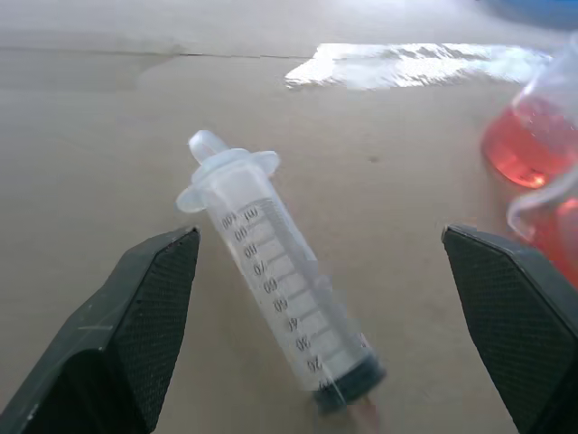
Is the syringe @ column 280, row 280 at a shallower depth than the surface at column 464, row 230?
no
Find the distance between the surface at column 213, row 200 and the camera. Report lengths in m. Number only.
0.154
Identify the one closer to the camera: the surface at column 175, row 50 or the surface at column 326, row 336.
surface at column 326, row 336
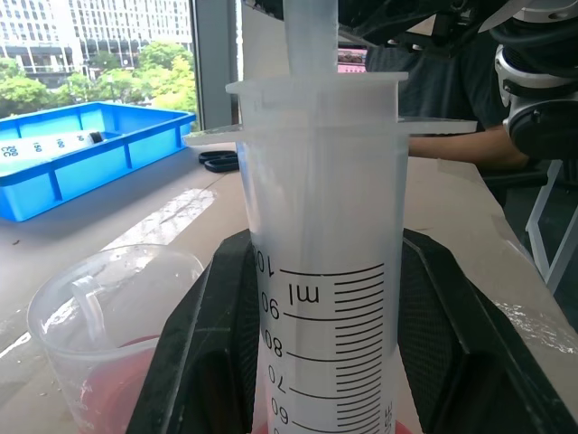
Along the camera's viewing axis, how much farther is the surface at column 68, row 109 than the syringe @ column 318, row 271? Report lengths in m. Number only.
0.469
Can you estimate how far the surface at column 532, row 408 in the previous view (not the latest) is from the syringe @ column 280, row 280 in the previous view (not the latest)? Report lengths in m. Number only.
0.089
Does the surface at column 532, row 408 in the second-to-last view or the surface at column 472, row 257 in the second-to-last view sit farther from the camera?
surface at column 472, row 257 in the second-to-last view
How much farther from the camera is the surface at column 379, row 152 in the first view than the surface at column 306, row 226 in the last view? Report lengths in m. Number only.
0.147
